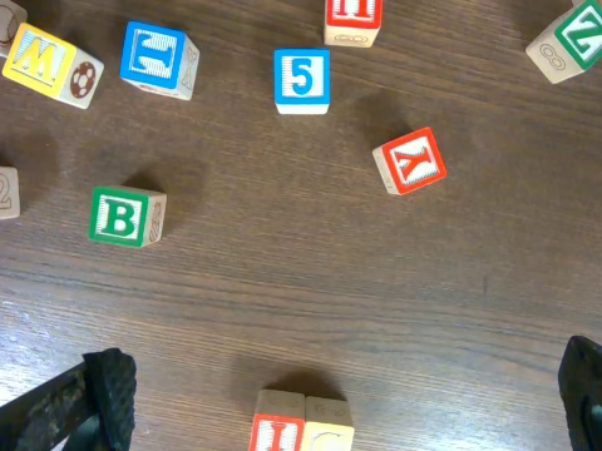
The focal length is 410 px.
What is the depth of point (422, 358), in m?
0.273
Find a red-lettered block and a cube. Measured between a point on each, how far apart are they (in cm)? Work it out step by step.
Red-lettered block: at (411, 167), depth ≈ 22.8 cm
Cube: at (302, 88), depth ≈ 22.0 cm
Gap in the image plane ≈ 7.3 cm
Depth gap = 22.8 − 22.0 = 0.8 cm
Straight-line distance = √(gap in the image plane² + depth gap²) = √(7.3² + 0.8²) = 7.3 cm
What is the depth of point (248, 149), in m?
0.251
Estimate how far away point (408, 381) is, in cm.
27.4
